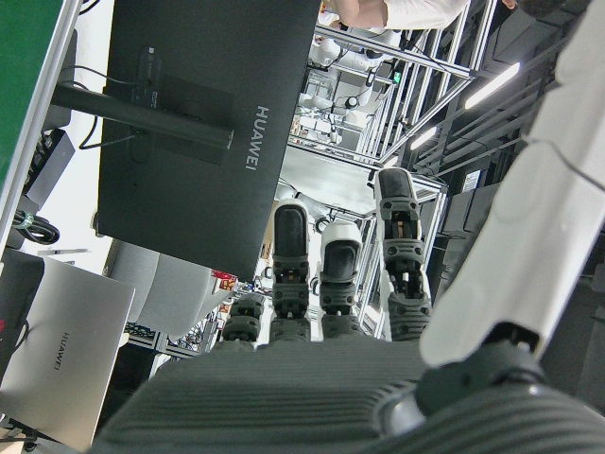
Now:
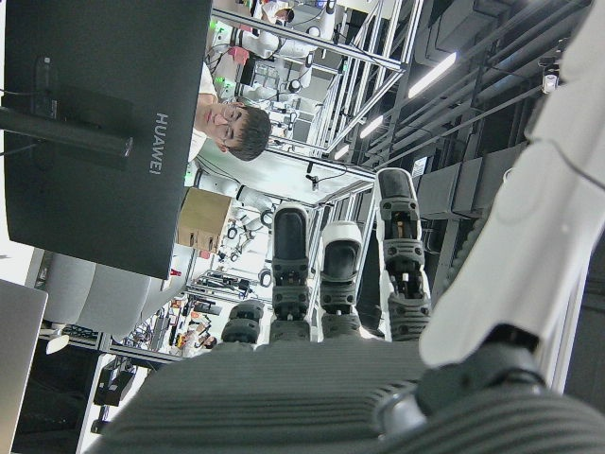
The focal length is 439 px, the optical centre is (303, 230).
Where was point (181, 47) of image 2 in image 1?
[289, 38]
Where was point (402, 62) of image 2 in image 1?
[471, 69]
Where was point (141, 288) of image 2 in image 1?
[199, 290]
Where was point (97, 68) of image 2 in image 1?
[201, 59]
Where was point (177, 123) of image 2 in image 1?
[276, 118]
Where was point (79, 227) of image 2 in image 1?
[169, 222]
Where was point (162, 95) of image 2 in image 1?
[264, 87]
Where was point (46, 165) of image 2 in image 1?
[142, 157]
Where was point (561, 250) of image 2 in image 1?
moved
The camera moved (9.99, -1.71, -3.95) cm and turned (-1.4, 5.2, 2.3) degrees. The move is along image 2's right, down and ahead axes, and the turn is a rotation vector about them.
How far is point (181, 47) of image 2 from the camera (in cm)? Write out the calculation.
Match in image 1: (289, 38)
Lens distortion: small
Corrected for the turn = (289, 38) rotated by (1.4, -5.2, -2.3) degrees = (240, 25)
Parallax in x = 240 - 181 = 59 px
Pixels from centre = 240 - 303 = -63 px
Depth = (focal length * move right - pixels from centre * move ahead) / parallax = (439 * 9.99 - (-63) * (-3.95)) / 59 = (4385.61 - 248.85) / 59 = 4136.76 / 59 = 70.1 cm
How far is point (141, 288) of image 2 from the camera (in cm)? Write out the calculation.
Match in image 1: (199, 290)
Lens distortion: small
Corrected for the turn = (199, 290) rotated by (1.4, -5.2, -2.3) degrees = (159, 286)
Parallax in x = 159 - 141 = 18 px
Pixels from centre = 159 - 303 = -144 px
Depth = (focal length * move right - pixels from centre * move ahead) / parallax = (439 * 9.99 - (-144) * (-3.95)) / 18 = (4385.61 - 568.8) / 18 = 3816.81 / 18 = 212.0 cm
